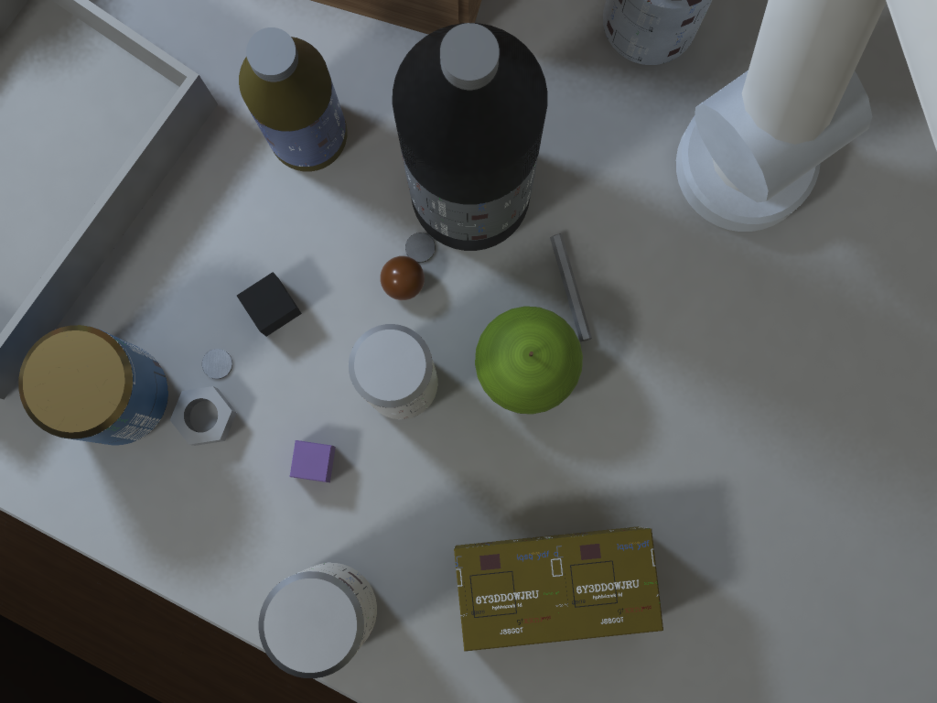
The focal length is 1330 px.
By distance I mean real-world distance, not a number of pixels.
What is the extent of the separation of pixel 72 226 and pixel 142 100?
10.7cm

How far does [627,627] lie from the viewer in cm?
87.7

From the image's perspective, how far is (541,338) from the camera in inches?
35.52

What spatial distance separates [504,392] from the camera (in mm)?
909

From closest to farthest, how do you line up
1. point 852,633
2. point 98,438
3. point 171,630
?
point 98,438
point 852,633
point 171,630

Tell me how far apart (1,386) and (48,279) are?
0.315 ft

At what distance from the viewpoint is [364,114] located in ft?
3.246

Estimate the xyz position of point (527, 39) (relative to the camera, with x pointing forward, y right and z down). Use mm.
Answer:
(995, 44, -233)

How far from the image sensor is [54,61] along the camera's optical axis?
39.04 inches

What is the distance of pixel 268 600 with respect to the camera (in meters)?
0.832

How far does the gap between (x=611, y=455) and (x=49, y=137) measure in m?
0.475

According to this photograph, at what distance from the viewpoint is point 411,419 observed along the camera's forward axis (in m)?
0.965

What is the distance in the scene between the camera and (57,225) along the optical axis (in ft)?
3.209

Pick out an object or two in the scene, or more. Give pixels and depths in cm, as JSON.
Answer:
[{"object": "can", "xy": [393, 371], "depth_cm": 83.4}, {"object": "nut", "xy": [186, 408], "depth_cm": 94.8}]

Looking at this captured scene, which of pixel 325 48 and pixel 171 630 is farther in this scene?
pixel 171 630

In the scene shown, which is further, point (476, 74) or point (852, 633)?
point (852, 633)

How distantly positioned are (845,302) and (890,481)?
13.3cm

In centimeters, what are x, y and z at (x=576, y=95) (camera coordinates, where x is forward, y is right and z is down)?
(99.1, 8.1, -19.0)
